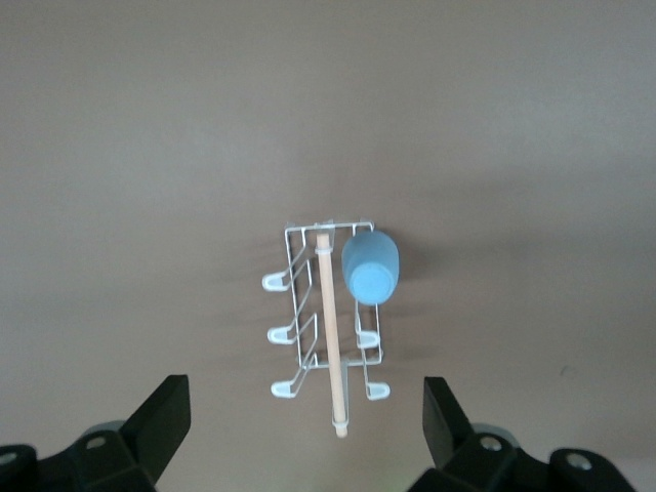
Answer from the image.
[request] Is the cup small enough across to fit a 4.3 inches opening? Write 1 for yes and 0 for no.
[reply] 1
